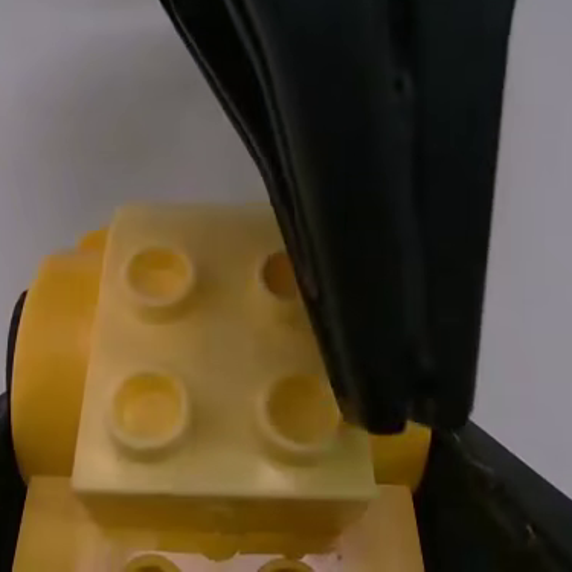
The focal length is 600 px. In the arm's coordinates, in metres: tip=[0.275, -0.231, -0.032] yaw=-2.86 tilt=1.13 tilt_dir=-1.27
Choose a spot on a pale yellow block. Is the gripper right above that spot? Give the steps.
Pale yellow block: pixel (215, 366)
Spot straight below the gripper: (213, 427)
Offset right in the image ≈ 0.002 m
Offset up in the image ≈ -0.004 m
Image right, in the arm's axes = (cos(yaw), sin(yaw)) = (cos(-2.86), sin(-2.86)) = (-0.961, -0.278)
Image up, in the arm's axes = (-sin(yaw), cos(yaw)) = (0.278, -0.961)
Move = offset right × image right + offset up × image up = 0.002 × (-0.961, -0.278) + (-0.004) × (0.278, -0.961) = (-0.003, 0.003) m
New position = tip + move = (0.275, -0.231) + (-0.003, 0.003) = (0.272, -0.228) m
Length of the move = √((-0.003)² + 0.003²) = 0.004 m
Lined up (within 0.02 m)? 0.004 < 0.02, so yes
